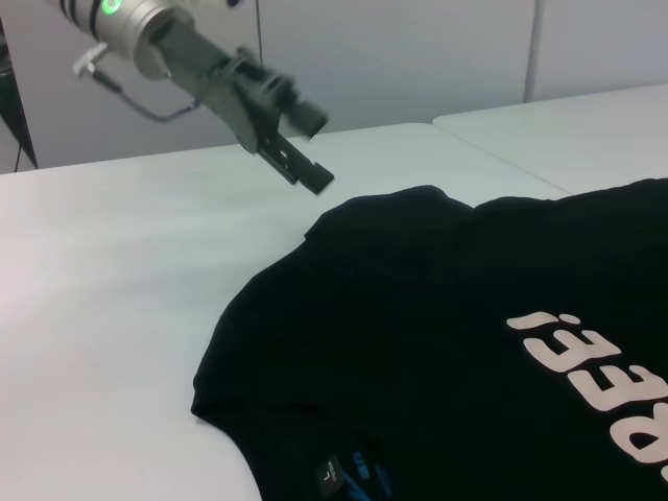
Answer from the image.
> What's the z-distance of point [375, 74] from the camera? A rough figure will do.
89 cm
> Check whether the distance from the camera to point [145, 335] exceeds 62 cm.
no
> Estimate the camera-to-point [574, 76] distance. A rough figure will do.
98 cm
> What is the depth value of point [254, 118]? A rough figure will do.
43 cm
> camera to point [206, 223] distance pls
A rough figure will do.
59 cm
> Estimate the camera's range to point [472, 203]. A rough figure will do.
62 cm
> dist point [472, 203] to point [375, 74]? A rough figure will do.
35 cm
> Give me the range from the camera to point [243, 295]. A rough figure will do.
46 cm
